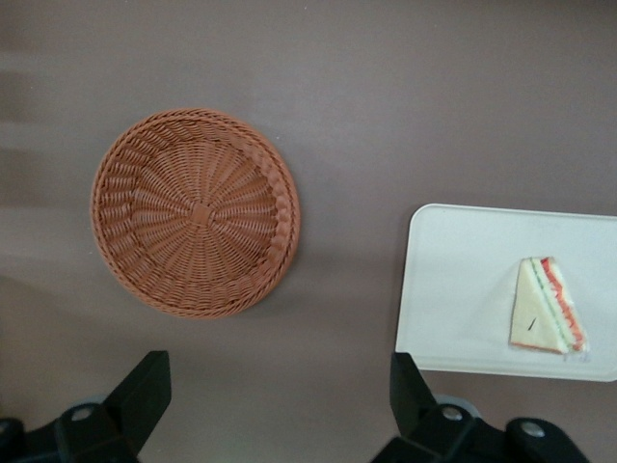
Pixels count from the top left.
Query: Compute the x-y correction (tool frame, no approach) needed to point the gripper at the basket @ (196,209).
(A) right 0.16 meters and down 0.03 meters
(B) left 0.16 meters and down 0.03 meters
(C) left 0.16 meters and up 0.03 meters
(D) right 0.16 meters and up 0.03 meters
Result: C
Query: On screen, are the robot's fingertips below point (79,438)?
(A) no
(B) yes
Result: A
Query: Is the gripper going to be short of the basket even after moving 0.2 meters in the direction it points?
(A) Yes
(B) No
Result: A
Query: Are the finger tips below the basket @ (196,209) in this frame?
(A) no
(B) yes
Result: B
